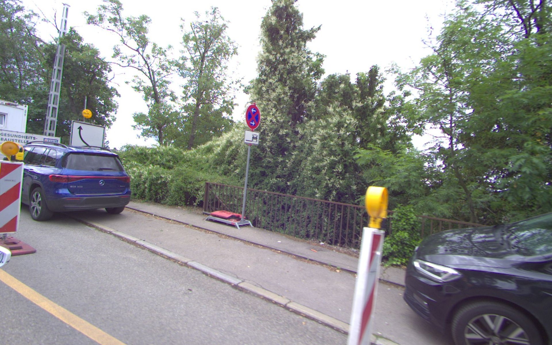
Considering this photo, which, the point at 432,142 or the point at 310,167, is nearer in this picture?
the point at 432,142

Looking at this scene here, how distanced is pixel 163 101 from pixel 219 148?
8.62 metres

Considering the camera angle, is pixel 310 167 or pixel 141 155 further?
pixel 141 155

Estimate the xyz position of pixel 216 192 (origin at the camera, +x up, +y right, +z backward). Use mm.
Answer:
(-351, -1751, -8206)

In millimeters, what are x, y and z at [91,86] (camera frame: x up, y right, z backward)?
(5324, -10921, -16675)

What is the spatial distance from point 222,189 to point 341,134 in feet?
13.7

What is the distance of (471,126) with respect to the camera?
5279 mm

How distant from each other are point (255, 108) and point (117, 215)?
178 inches

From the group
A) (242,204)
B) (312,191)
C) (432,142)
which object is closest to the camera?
(432,142)

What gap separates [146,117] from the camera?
15.5 meters

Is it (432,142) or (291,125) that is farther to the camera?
(291,125)

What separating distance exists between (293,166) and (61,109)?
15.8m

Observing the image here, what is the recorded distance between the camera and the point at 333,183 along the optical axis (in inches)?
307

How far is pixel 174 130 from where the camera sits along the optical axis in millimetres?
20976

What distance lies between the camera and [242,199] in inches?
300

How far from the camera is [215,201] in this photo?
8507 mm

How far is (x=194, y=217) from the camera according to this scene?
25.8ft

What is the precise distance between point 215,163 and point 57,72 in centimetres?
1108

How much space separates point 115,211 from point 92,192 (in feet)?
3.72

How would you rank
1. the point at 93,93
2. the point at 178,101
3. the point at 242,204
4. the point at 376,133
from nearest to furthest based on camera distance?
the point at 242,204 → the point at 376,133 → the point at 93,93 → the point at 178,101

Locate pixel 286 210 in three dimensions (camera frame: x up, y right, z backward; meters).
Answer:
(-0.99, 0.30, -9.70)

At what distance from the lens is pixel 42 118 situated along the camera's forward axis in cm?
1719

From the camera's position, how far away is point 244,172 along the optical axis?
1014 cm
